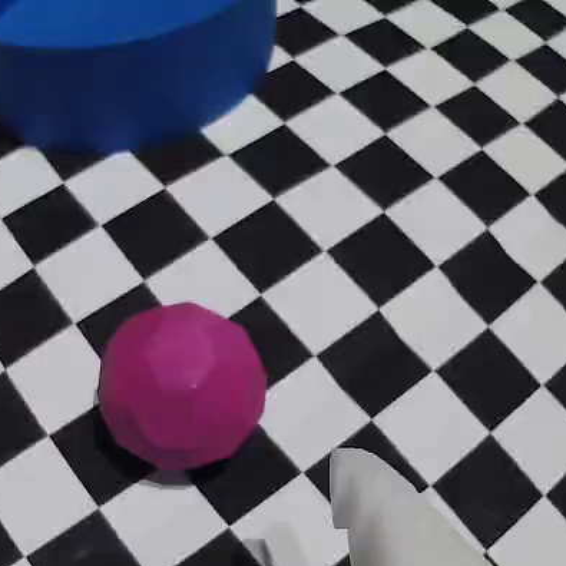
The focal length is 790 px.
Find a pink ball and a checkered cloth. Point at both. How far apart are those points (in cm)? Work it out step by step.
Pink ball: pixel (182, 384), depth ≈ 14.4 cm
Checkered cloth: pixel (437, 258), depth ≈ 19.5 cm
Difference across the image ≈ 6.5 cm
Depth difference = 19.5 - 14.4 = 5.1 cm
Straight-line distance = sqrt(difference across the image^2 + depth difference^2) = sqrt(6.5^2 + 5.1^2) = 8.3 cm
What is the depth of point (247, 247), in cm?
19.4
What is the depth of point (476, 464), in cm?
17.2
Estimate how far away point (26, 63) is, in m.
0.178
